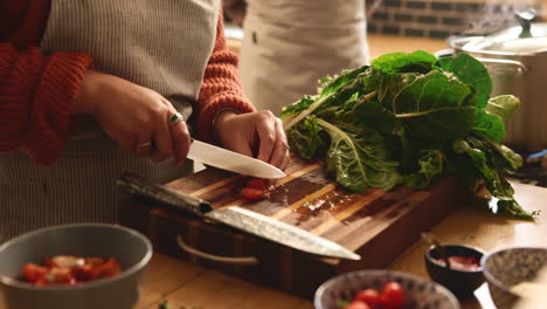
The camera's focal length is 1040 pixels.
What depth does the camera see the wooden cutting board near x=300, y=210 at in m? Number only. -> 1.38
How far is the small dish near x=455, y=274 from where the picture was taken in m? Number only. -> 1.22
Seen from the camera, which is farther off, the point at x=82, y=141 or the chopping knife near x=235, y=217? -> point at x=82, y=141
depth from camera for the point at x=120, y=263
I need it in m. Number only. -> 1.15
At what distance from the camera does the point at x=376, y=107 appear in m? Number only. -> 1.59
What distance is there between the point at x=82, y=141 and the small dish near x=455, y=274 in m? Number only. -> 0.58
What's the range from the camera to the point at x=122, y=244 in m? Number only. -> 1.15
